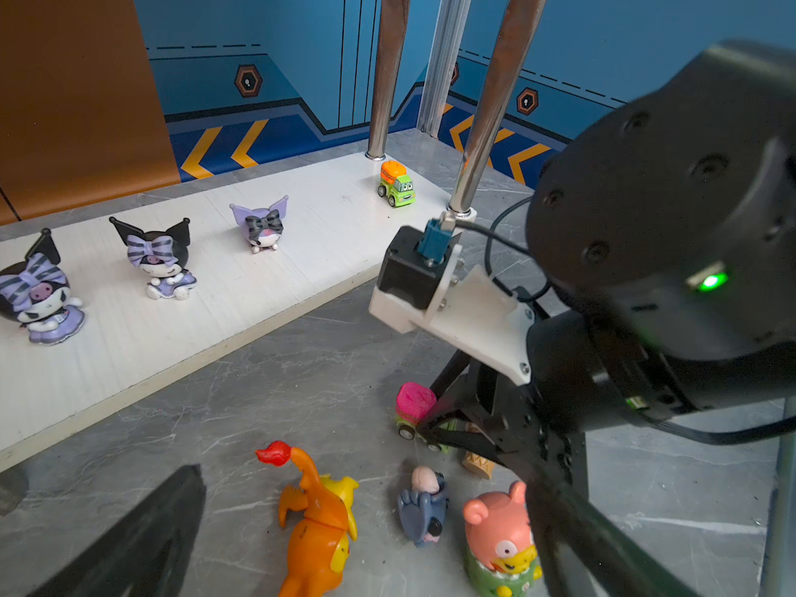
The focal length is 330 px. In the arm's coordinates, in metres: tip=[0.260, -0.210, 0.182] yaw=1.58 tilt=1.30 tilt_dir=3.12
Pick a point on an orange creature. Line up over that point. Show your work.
Orange creature: pixel (318, 550)
Spot straight below the gripper: (331, 586)
Gap right in the picture ≈ -0.009 m
Gap up in the picture ≈ 0.015 m
Picture right, in the arm's axes = (cos(yaw), sin(yaw)) = (cos(1.58), sin(1.58)) = (-0.009, 1.000)
Picture up, in the arm's axes = (-sin(yaw), cos(yaw)) = (-1.000, -0.009)
Move = gap right · picture right + gap up · picture up = -0.009 · (-0.009, 1.000) + 0.015 · (-1.000, -0.009) = (-0.015, -0.009) m
Goal = tip + move = (0.260, -0.210) + (-0.015, -0.009) = (0.245, -0.219) m
Distance to move = √((-0.015)² + (-0.009)²) = 0.017 m
Lined up before moving (within 0.02 m)? 0.017 < 0.02, so yes
